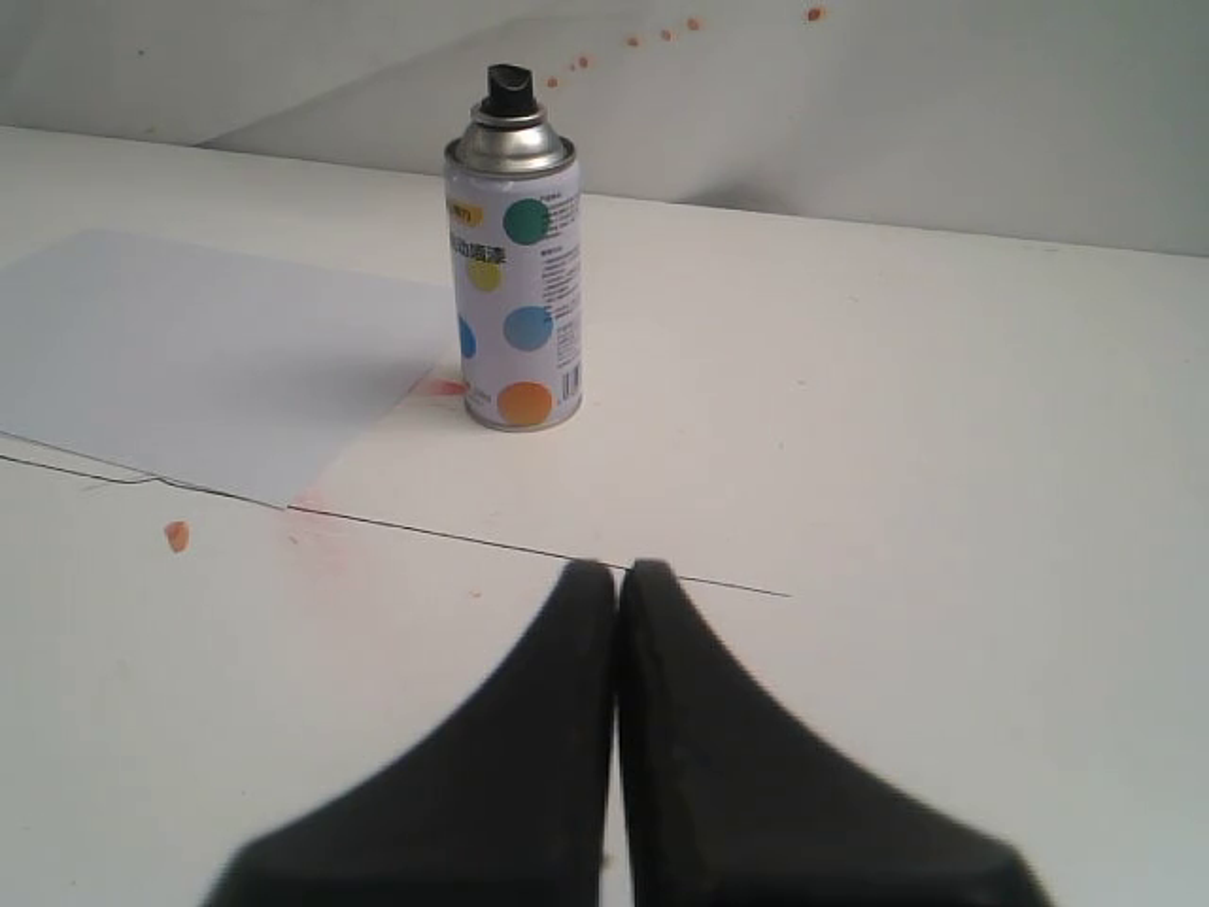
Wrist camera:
Input: How much jaw opening does the spray can require?
Output: approx. 2.2 in
Input: Report the longest visible dimension of the spray can.
Output: approx. 6.6 in
Input: Okay, the spray can versus the paper: which one's closer to the camera?
Output: the spray can
Input: Give the 3D distance separating the paper @ column 203, row 367 and the spray can @ column 510, row 169.
Output: approx. 9.0 in
